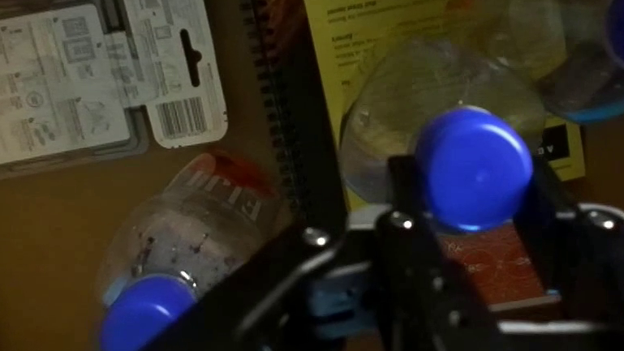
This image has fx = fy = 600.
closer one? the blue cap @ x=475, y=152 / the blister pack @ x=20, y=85 The blue cap
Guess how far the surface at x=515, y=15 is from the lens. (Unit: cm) 20.1 cm
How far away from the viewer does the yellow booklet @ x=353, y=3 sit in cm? 32.4 cm
